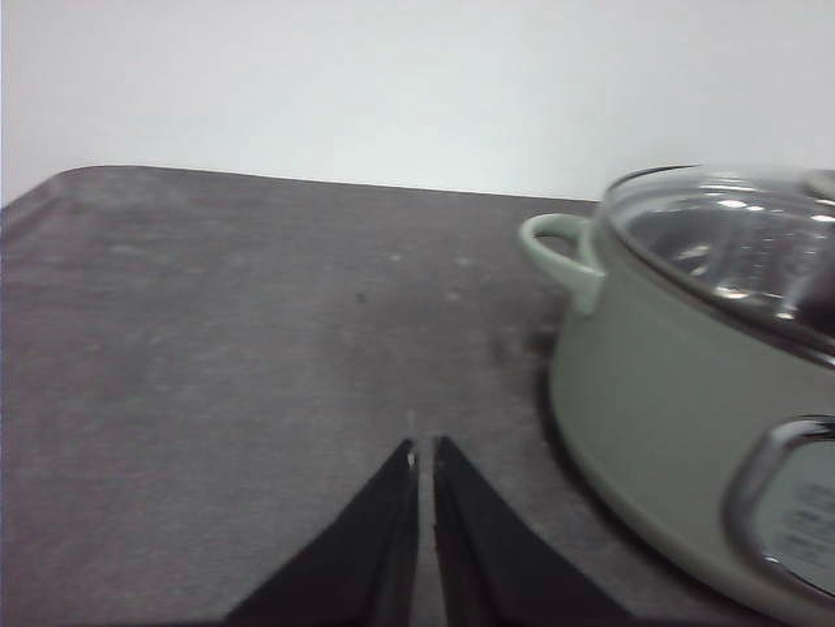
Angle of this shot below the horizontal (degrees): 30°
